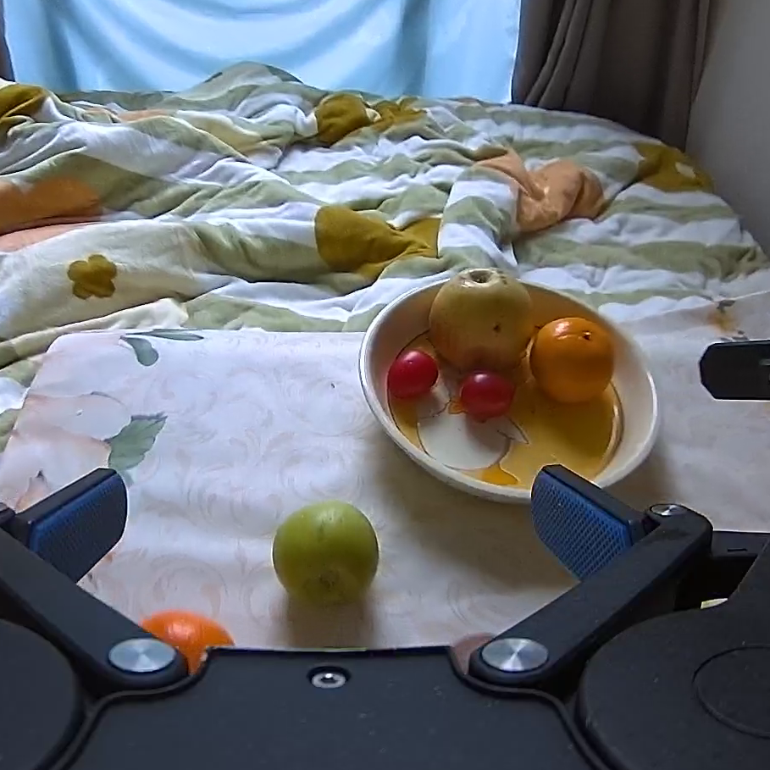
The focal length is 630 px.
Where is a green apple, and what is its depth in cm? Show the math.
Pixel: (325, 551)
Endpoints: (273, 565), (378, 544)
Apparent span = sqrt((378 - 273)^2 + (565 - 544)^2) = 107 px
True span ≈ 5.0 cm
Distance = focal length * true span / apparent span = 630 * 5.0 / 107 = 29.4 cm
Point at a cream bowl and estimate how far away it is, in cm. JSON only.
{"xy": [641, 390], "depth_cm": 37.6}
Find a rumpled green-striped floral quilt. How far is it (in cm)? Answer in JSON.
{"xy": [73, 212], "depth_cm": 86.9}
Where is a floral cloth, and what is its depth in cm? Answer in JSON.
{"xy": [226, 416], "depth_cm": 39.3}
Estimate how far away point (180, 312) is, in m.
0.75
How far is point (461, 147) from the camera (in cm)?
105.1
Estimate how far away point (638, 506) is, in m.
0.34
